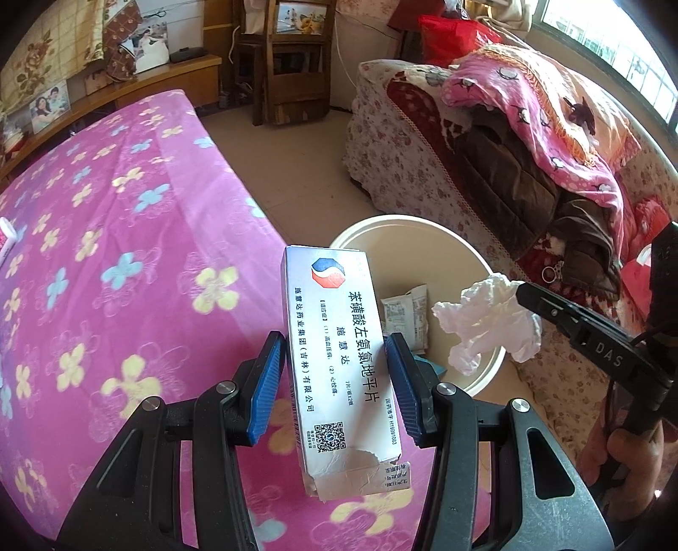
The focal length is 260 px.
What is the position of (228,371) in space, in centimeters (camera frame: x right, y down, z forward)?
(-6.6, 5.8, 14.4)

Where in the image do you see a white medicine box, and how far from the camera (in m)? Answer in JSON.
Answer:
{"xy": [339, 360], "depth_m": 0.109}

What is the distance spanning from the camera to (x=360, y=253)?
0.470ft

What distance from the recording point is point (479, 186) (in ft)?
1.48

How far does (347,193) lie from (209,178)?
2.465ft

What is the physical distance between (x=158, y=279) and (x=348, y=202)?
0.81 m

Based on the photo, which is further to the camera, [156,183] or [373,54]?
[373,54]

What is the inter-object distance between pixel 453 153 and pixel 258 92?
3.410 feet

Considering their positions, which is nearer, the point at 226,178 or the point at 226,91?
the point at 226,178

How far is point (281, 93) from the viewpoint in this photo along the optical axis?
1.01 metres

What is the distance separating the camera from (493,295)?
0.585ft

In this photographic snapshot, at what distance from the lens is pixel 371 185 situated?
0.86 meters

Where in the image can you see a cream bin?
(487,271)

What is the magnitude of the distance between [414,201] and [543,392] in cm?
71.7

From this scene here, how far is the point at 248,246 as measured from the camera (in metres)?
0.20

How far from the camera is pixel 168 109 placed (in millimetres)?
343

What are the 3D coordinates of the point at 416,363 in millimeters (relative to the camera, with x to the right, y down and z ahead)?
(31, 33, 94)

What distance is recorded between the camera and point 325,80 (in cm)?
108.0
